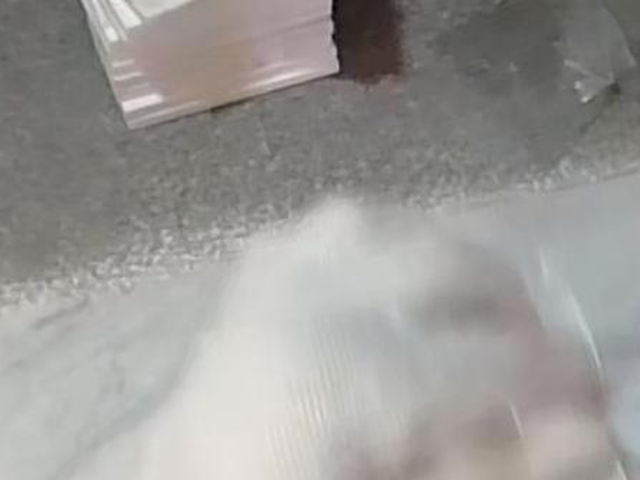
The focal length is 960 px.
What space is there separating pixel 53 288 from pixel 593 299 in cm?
31.2

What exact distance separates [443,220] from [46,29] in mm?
325

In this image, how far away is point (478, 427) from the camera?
212 mm

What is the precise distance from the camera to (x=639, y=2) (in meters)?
0.721

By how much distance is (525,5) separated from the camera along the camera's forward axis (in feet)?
2.363

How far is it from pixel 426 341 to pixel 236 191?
408 mm

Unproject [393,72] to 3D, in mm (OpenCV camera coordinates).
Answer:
(52, -120, 672)

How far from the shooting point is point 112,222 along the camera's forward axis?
23.40 inches

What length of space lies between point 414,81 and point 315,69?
0.232 feet

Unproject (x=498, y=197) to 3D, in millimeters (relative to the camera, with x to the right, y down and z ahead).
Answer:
(116, -28, 614)

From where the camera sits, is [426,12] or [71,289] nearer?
[71,289]

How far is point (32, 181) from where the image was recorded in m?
0.613

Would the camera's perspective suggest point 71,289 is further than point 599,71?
No

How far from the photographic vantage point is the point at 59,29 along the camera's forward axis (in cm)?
69.5

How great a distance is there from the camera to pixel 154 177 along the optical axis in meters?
0.612

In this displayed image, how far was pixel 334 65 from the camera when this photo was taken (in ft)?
2.204

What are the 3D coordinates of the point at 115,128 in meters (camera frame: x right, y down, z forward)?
(-0.135, -0.075, 0.640)

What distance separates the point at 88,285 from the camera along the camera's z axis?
1.866 ft

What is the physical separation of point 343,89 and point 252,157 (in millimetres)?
87

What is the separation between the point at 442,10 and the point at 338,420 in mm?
565
